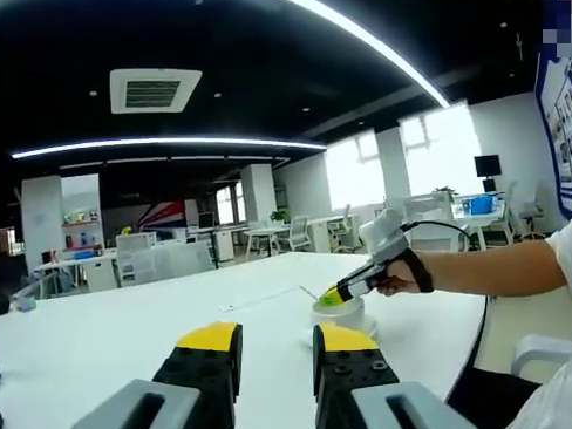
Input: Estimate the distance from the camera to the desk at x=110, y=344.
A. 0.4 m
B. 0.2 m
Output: A
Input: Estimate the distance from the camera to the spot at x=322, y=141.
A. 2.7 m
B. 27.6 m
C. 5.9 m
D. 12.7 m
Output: C
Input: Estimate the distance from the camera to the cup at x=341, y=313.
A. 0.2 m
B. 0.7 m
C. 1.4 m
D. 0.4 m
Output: D
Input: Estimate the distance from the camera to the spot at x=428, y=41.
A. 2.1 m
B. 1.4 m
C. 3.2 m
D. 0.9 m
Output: A
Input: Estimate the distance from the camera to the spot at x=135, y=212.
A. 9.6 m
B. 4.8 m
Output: B
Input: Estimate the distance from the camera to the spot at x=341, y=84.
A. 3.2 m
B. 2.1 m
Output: A
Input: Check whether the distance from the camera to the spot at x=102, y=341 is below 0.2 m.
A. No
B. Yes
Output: A
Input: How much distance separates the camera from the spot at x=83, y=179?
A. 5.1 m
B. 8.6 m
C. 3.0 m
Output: C
